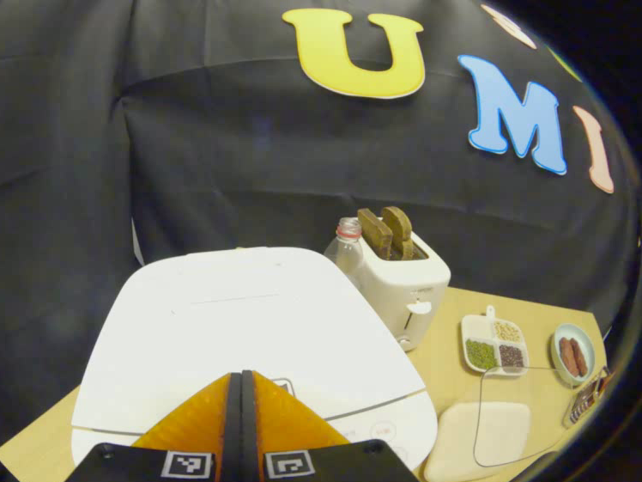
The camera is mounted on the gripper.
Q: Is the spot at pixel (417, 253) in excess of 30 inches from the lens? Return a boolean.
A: False
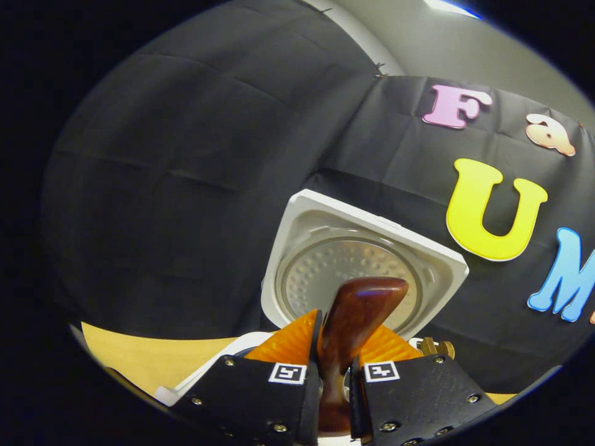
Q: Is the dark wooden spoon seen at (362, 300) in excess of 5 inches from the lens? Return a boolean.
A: False
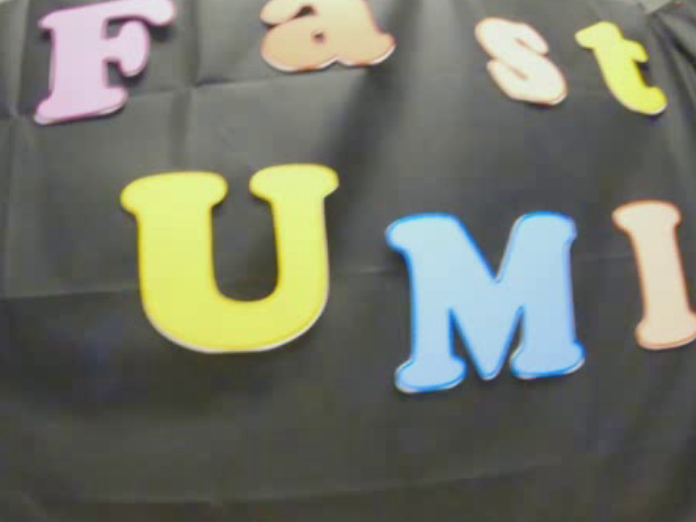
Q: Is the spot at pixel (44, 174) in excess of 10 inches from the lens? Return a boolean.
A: True
